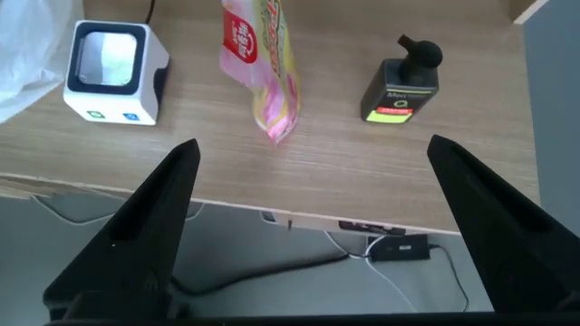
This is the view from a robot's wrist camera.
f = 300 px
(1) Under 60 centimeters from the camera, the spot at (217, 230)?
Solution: no
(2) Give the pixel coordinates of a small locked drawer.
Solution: I can't find the small locked drawer in this picture.
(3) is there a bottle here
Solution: yes
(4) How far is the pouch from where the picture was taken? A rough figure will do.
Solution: It's roughly 24 centimeters from the lens.
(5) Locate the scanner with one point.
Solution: (114, 73)
